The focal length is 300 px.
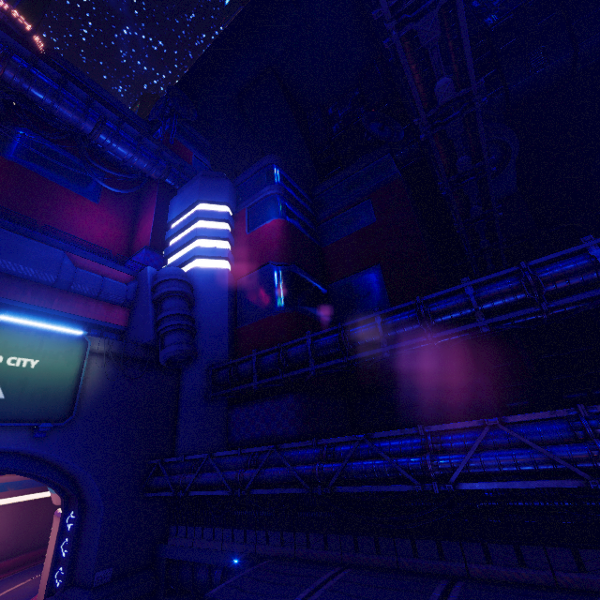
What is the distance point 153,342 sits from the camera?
23.0 meters

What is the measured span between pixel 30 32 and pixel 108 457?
160 feet

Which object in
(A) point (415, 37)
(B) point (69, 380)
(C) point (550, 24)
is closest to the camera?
(A) point (415, 37)

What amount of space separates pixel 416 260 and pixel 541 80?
39.4 meters

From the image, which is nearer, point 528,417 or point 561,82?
point 528,417

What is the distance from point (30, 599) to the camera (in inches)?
1153

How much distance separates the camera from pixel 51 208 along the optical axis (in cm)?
3153

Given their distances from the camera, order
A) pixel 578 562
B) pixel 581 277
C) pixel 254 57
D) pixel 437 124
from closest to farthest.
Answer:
1. pixel 578 562
2. pixel 581 277
3. pixel 437 124
4. pixel 254 57

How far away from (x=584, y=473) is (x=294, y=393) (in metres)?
15.6

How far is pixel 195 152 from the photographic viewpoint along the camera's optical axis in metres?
47.4

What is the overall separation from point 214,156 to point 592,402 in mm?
73480

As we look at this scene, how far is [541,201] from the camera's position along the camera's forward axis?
133 ft

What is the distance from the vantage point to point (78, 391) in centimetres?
1859

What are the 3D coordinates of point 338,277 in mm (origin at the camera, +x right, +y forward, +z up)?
(4251, 32781, 2407)

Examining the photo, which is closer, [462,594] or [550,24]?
[462,594]

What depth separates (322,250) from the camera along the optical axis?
35.4m

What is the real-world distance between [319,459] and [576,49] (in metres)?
60.7

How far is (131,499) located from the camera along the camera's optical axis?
1967cm

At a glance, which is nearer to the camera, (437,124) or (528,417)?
(528,417)

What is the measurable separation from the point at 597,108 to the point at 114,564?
6924 cm

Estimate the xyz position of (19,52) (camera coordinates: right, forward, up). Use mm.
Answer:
(-26689, 28516, 23481)

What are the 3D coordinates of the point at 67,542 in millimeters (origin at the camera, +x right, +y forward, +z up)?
(-14913, 19281, -15576)

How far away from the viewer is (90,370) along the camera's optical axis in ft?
66.2
